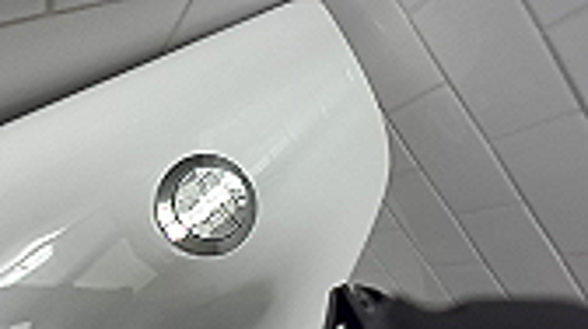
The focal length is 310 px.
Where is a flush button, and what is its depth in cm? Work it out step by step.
Location: (204, 204)
Opposite edges: (155, 204), (253, 204)
Apparent size = 253 - 155 = 98 px
Physical size ≈ 5.5 cm
Depth = focal length · physical size / apparent size = 310 · 5.5 / 98 = 17.4 cm
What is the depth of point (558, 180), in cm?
29.9
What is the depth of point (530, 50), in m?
0.26
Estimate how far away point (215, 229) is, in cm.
17.5
